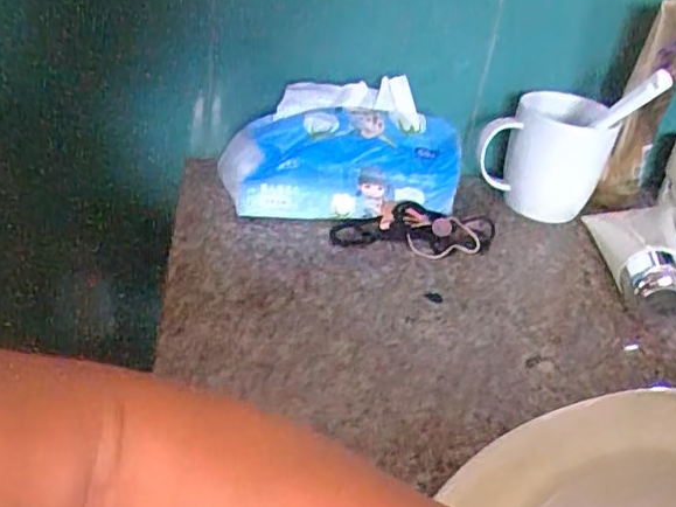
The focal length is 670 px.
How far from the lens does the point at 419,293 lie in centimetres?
49.2

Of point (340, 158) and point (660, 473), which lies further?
point (340, 158)

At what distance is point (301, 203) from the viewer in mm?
552

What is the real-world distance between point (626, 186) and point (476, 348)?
0.28 meters

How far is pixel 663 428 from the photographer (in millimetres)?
384

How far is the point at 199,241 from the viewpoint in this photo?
1.694ft

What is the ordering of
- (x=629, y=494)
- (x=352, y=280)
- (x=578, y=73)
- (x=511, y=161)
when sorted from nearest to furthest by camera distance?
(x=629, y=494) → (x=352, y=280) → (x=511, y=161) → (x=578, y=73)

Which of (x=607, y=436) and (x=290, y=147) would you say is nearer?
(x=607, y=436)

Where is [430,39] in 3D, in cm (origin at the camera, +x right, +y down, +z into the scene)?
(9.5, -22.0, 69.3)

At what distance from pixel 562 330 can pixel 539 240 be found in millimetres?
120

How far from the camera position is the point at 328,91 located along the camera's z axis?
1.778 ft

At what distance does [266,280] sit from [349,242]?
0.09 meters

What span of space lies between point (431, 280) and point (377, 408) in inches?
5.73

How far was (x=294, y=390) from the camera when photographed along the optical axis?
39.4cm

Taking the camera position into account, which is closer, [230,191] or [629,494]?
[629,494]

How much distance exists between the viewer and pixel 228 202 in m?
0.56

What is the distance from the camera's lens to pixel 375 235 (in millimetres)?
547

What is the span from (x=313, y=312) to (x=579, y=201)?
0.29 m

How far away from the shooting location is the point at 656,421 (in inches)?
15.26

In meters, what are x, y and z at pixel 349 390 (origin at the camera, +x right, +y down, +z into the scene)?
(0.007, 0.081, 0.400)

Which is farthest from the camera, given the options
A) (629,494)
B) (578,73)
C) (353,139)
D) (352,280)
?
(578,73)

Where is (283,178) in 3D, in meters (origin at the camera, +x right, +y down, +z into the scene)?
(-0.044, -0.061, 0.545)

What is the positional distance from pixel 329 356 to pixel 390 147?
0.680 ft
